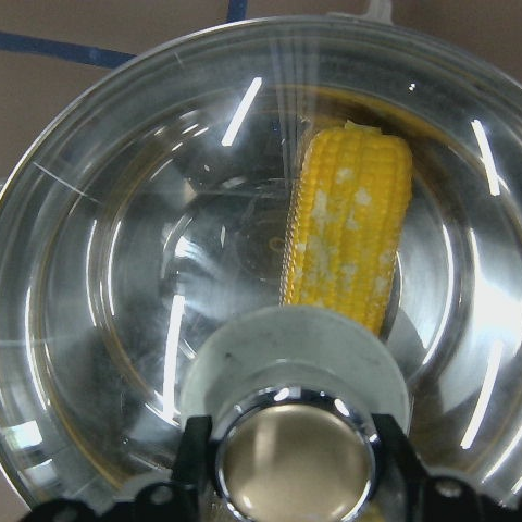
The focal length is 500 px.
(1) wrist cam says up or down from the gripper axis for the corn at (352, 193)?
Solution: Up
(2) Left or right of the claw is the lid at (137, 225)?
Solution: Left
(3) Align with the corn at (352, 193): left or right?
Solution: Right
(4) How much further along its pointing direction must the tool tip go to reach the level of the corn at (352, 193), in millimeters? A rough figure will do.
Solution: 63 millimeters
(5) Along the gripper's forward direction, how far do the fingertips have left to the lid at (137, 225), in millimeters? A rough figure will do.
Solution: 115 millimeters
